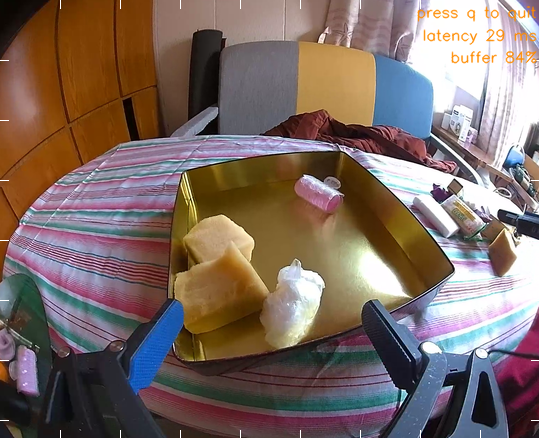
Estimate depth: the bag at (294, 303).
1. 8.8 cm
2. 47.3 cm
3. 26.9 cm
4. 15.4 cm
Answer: 4
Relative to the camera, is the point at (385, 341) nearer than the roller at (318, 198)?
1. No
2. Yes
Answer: 2
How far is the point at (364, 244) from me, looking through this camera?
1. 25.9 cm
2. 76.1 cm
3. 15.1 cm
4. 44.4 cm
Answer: 1
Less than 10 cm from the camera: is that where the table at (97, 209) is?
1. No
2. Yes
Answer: 1
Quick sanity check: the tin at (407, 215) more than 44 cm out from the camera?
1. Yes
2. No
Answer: 2
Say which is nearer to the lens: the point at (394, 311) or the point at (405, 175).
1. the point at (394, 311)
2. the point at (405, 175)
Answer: 1
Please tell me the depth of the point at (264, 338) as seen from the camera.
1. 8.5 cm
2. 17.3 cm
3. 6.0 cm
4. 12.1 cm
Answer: 2
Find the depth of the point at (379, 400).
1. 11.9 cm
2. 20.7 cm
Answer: 1
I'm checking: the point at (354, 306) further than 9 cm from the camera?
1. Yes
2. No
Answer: 1
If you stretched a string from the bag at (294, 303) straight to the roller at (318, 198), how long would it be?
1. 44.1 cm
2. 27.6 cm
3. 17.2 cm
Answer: 3
